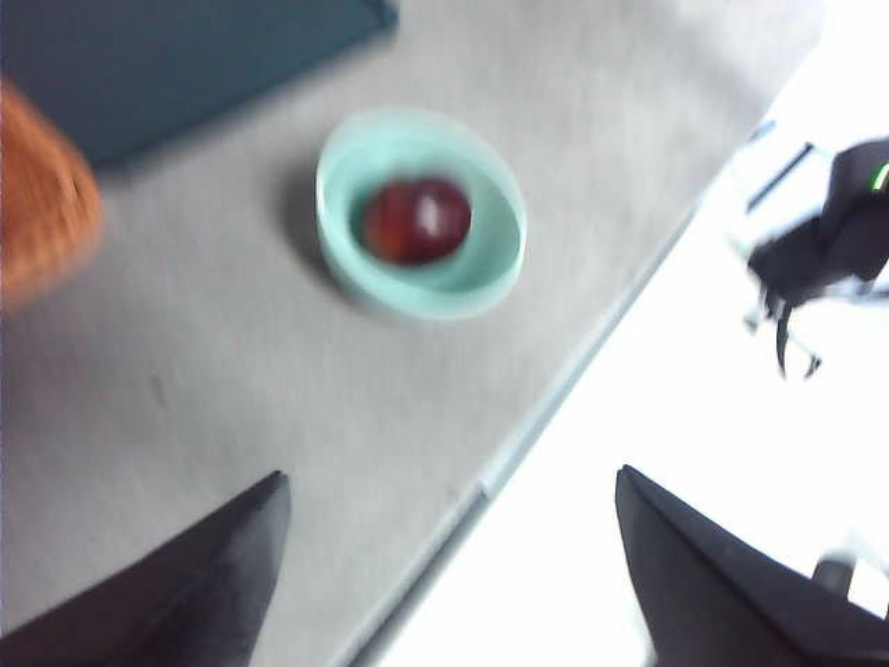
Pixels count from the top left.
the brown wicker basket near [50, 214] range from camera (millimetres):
263
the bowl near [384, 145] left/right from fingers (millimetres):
left 44
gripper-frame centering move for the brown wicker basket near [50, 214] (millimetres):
left 169, then up 26
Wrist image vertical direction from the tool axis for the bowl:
up
